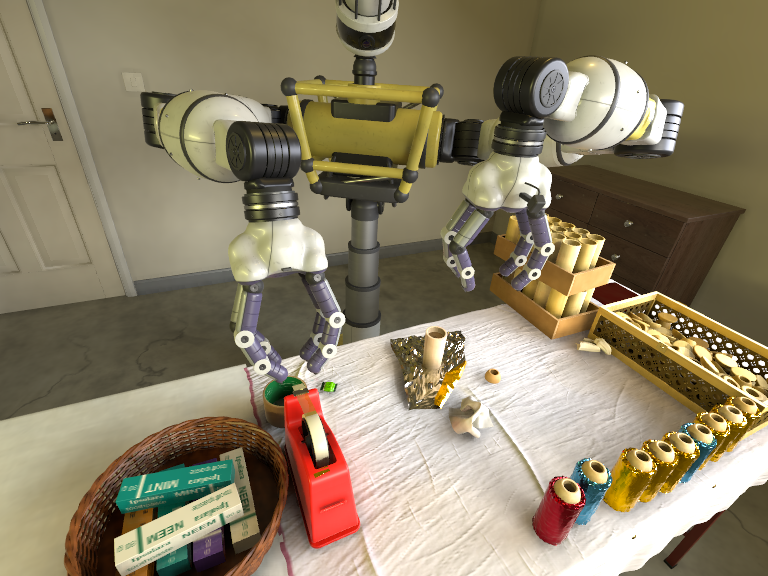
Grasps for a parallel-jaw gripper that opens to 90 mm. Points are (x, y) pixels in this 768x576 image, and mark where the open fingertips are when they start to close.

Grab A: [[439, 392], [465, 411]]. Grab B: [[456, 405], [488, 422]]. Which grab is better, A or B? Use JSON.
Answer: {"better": "B", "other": "finger_hits_object"}

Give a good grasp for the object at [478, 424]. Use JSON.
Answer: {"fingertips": [[455, 408], [484, 425]]}

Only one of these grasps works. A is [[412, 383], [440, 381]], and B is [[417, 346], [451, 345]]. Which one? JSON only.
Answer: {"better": "B", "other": "finger_hits_object"}

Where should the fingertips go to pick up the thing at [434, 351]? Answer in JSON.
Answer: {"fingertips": [[421, 348], [448, 346]]}

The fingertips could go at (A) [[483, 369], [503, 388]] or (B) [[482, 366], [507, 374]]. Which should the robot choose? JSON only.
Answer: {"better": "A", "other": "misses"}

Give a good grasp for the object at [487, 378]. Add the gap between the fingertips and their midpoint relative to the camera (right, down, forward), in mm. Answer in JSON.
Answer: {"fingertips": [[480, 374], [505, 382]], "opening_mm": 56, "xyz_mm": [247, 206, 867]}

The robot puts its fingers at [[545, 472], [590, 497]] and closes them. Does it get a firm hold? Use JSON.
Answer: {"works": false, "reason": "blocked"}

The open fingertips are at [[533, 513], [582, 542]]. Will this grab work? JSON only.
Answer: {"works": false, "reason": "misses"}

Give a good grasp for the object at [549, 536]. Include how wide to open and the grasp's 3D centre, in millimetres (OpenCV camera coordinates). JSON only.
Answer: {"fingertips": [[539, 484], [588, 518]], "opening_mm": 70, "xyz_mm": [257, 306, 549]}

